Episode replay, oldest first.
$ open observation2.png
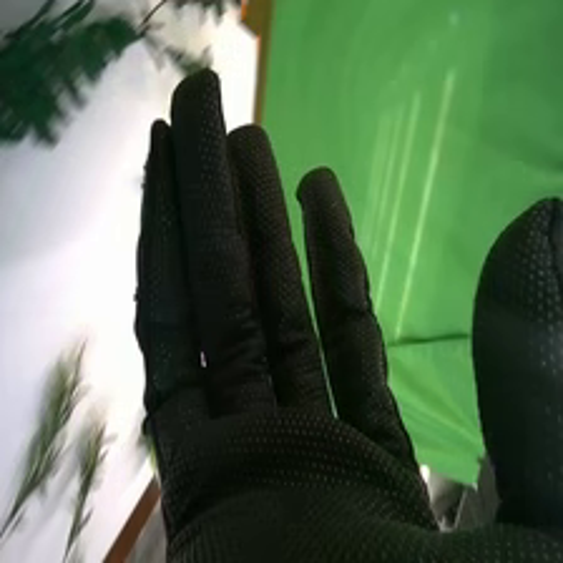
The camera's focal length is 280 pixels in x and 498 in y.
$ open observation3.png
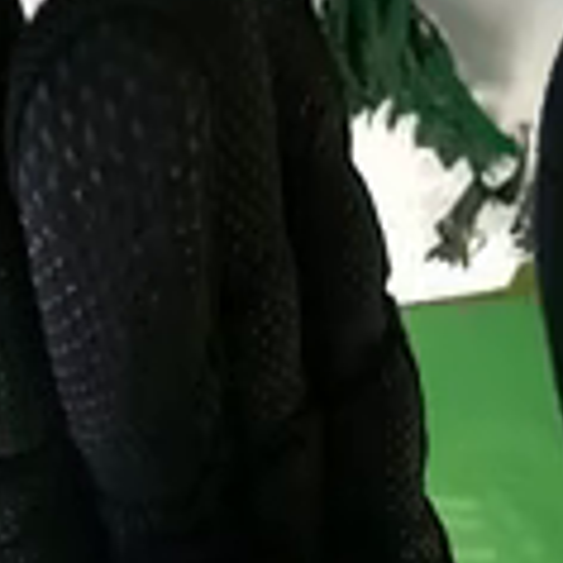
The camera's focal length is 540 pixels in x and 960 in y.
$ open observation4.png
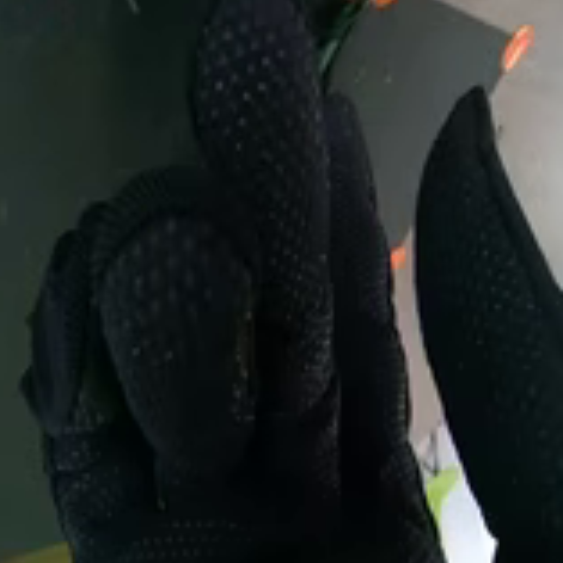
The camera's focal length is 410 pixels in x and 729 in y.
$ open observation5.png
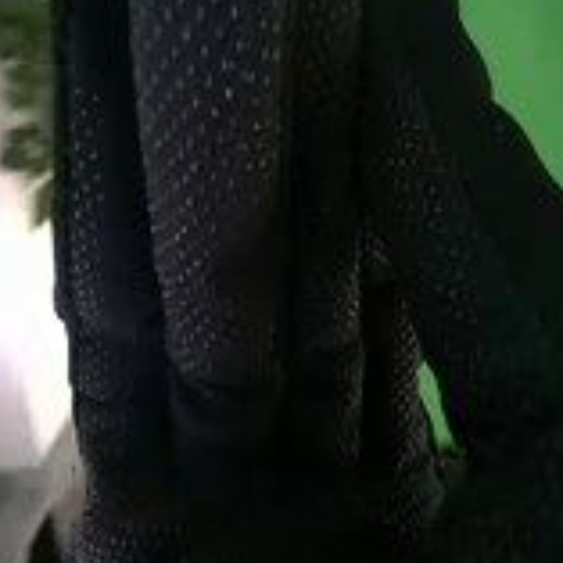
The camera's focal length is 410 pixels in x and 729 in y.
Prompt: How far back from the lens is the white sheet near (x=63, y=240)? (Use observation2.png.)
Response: 17.5 cm

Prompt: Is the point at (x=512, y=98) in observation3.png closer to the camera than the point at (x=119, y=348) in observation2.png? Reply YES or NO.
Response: YES

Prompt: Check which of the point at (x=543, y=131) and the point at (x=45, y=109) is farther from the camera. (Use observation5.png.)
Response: the point at (x=45, y=109)

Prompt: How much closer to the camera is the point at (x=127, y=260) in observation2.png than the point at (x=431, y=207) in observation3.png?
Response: 4.9 cm

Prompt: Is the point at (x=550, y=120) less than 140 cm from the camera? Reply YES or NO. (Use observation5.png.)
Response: YES

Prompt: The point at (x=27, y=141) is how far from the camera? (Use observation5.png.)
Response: 260.6 cm

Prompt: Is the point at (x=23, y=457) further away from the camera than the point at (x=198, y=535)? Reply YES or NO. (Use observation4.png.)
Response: YES

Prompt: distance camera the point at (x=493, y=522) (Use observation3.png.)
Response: 125.8 cm

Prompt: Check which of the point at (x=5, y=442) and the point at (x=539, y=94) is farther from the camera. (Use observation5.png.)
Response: the point at (x=5, y=442)

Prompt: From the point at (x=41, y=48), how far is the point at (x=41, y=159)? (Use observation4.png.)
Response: 2.7 cm

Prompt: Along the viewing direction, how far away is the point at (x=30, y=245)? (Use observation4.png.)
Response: 15.8 cm

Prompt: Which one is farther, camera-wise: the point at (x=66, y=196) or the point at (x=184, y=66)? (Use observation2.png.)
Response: the point at (x=184, y=66)

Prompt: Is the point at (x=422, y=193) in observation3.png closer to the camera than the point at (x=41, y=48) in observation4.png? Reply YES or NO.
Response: NO

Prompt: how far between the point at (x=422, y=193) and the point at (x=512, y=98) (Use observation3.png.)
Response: 6.4 cm

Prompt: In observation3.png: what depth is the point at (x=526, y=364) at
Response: 127.2 cm

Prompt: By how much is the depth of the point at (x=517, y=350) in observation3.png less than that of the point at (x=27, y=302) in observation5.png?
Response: 154.9 cm

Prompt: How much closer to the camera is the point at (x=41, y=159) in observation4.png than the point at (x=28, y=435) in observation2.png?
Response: 2.9 cm

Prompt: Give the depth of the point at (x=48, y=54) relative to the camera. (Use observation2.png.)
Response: 15.2 cm

